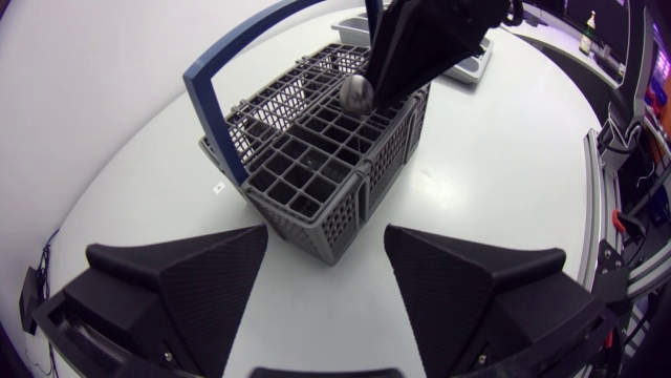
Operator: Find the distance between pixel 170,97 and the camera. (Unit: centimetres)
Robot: 51.6 centimetres
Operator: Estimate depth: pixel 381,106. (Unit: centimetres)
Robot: 16.0 centimetres
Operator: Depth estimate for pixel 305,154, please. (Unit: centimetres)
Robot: 17.4 centimetres
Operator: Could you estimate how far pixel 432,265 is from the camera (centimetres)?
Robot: 6.7 centimetres
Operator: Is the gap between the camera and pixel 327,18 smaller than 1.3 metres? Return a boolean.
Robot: true
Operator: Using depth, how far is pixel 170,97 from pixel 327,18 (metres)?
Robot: 0.562 metres
